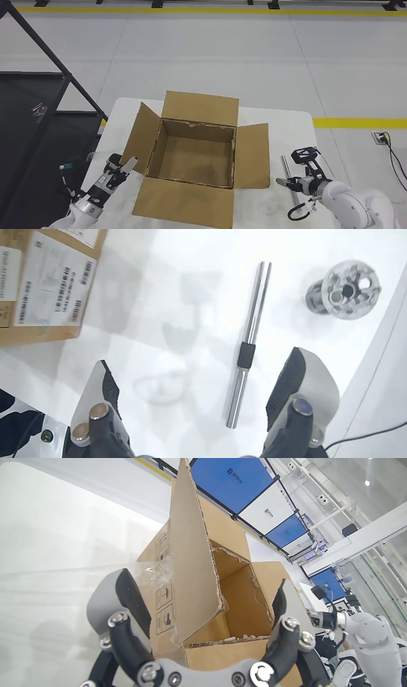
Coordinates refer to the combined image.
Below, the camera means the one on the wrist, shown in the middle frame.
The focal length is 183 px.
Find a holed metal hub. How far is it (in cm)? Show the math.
Pixel: (342, 295)
Edge pixels: (327, 272), (363, 316)
Size in the image = √((363 − 327)² + (316 − 272)²) = 57 px
Real size ≈ 6.0 cm
Depth = focal length × real size ÷ size in the image = 183 × 6.0 ÷ 57 = 19.3 cm
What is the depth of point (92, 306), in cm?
27.9
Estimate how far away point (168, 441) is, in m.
0.29
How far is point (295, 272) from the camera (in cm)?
23.4
